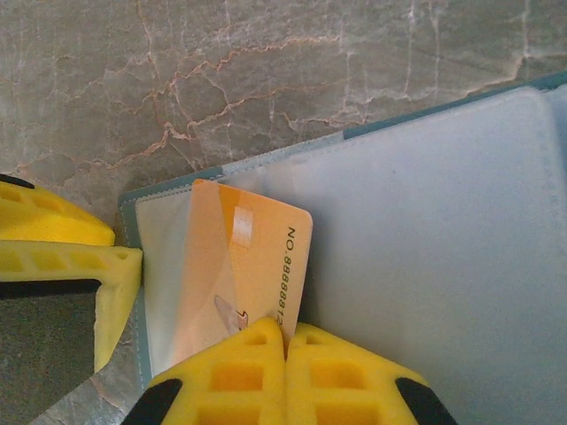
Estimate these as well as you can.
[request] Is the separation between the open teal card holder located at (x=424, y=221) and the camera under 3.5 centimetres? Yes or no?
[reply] No
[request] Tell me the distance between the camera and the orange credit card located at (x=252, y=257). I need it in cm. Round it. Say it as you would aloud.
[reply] Ten centimetres
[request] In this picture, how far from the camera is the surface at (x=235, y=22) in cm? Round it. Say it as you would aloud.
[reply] Eleven centimetres
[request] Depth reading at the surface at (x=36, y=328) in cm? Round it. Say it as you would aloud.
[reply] Nine centimetres
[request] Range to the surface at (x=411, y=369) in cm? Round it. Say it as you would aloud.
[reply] Eight centimetres
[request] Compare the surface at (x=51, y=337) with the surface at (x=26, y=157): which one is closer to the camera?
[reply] The surface at (x=51, y=337)
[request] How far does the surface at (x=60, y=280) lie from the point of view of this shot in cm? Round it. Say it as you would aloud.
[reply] Nine centimetres
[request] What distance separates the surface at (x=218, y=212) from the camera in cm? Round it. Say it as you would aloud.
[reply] Eleven centimetres
